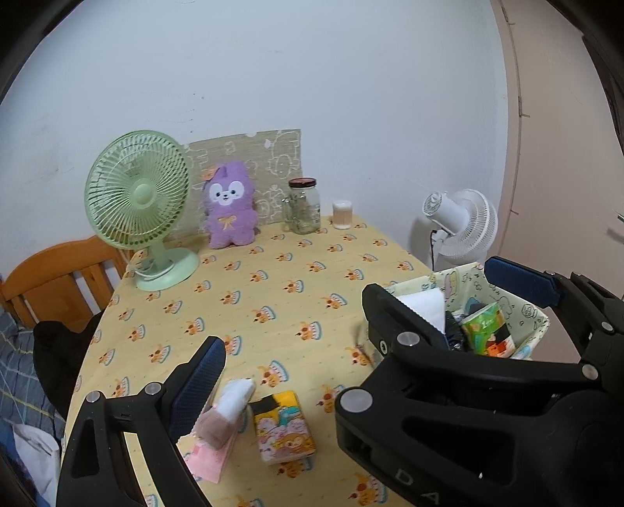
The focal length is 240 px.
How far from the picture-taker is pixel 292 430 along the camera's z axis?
0.19 metres

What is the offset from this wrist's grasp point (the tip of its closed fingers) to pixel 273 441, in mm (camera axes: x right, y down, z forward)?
(-39, 125, 54)

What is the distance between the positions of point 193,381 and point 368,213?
787 millimetres

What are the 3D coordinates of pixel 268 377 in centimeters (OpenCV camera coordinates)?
(-5.7, 12.9, 27.2)

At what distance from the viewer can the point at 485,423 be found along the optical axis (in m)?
0.04

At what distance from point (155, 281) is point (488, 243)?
0.93 m

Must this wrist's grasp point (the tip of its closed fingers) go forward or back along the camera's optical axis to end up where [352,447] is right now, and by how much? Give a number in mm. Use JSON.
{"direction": "back", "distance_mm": 75}

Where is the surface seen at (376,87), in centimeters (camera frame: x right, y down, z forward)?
(19.1, -57.5, 56.6)

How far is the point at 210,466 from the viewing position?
6.49 inches

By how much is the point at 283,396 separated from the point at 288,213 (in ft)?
1.59

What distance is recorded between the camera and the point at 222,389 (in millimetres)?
255

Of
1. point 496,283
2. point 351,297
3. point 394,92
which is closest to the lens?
point 496,283

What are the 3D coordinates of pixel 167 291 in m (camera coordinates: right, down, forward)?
(-0.303, 0.038, 0.429)

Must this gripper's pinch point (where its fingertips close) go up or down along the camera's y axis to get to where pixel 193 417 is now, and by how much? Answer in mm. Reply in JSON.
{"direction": "down", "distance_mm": 23}

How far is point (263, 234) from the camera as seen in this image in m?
0.63

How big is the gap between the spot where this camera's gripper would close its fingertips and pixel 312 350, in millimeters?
192

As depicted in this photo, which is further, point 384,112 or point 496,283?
point 384,112

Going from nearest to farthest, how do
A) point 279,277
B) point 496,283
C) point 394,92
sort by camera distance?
point 496,283 < point 279,277 < point 394,92

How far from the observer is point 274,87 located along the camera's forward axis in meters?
0.50

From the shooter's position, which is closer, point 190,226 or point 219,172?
point 219,172

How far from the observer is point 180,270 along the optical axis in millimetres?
471

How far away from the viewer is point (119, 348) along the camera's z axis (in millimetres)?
290

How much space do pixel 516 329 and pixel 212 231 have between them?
2.108 ft

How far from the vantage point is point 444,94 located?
0.62m

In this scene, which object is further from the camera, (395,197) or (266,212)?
(395,197)

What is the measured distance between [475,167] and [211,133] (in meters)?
1.05

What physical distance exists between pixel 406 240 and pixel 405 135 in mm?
410
